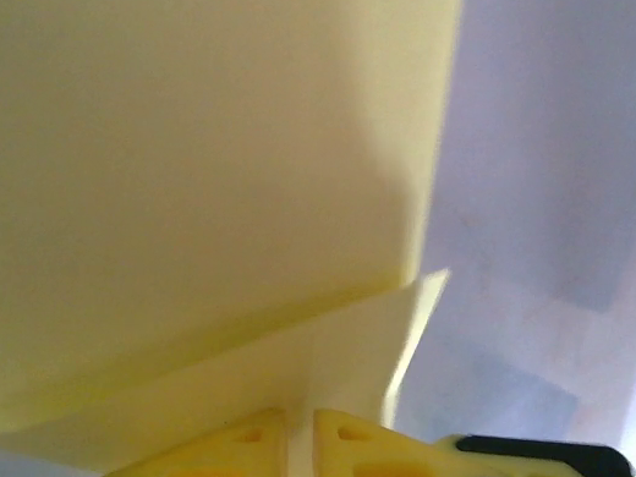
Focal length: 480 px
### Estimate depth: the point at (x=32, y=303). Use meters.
Approximately 0.063 meters.

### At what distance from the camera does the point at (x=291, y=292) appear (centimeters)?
Around 9.3 centimeters.

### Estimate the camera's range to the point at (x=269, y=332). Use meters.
Around 0.092 meters.

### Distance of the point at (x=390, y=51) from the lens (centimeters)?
Its depth is about 9.2 centimeters.

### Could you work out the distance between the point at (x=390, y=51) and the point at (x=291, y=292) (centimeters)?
It's about 4.9 centimeters.

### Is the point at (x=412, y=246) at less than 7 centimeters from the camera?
No.

